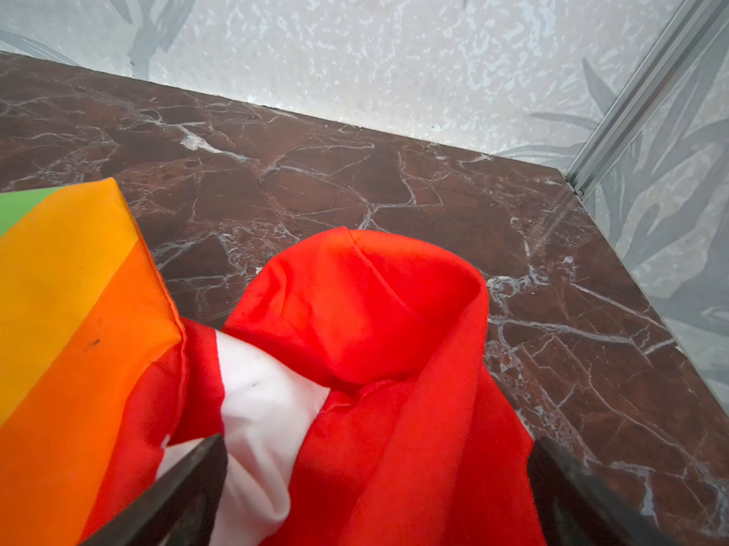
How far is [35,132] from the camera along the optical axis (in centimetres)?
26.9

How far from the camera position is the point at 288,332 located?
0.567ft

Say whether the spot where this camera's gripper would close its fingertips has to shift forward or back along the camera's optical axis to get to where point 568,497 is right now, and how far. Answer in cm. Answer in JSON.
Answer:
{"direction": "back", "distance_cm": 2.1}

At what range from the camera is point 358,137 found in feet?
1.198

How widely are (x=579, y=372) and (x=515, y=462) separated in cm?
10.2

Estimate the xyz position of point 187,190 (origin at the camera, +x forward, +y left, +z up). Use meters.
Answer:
(0.256, 0.144, 0.063)

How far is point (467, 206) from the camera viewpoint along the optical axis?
0.315 meters

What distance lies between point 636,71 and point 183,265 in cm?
52.7

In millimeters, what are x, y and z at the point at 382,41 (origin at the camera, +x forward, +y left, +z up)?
(360, -21, 253)

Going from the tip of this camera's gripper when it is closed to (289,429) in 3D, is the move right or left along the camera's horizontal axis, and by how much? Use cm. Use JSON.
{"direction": "left", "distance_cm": 3.6}

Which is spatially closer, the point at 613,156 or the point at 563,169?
the point at 613,156

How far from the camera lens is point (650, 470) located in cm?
17.7

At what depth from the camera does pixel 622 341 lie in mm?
237

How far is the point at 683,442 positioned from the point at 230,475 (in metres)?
0.270

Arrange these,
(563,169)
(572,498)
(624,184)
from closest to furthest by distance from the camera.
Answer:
(572,498) → (624,184) → (563,169)

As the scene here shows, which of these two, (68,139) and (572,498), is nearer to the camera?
(572,498)

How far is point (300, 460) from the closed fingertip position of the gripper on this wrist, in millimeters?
58

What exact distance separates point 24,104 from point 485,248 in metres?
0.437

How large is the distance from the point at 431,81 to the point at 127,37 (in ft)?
1.178

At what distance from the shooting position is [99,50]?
0.374 m

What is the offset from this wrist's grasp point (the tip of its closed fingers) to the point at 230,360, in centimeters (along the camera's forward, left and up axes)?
(4.9, 6.3, 1.3)

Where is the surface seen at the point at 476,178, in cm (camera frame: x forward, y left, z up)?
(35.7, -13.1, 10.4)

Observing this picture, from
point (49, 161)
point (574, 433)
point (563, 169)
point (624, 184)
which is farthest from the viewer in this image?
point (563, 169)

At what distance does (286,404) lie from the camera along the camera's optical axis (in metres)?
0.143

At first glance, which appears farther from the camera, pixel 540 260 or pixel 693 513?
pixel 540 260

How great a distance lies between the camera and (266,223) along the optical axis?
248 mm

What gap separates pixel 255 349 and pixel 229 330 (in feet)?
0.090
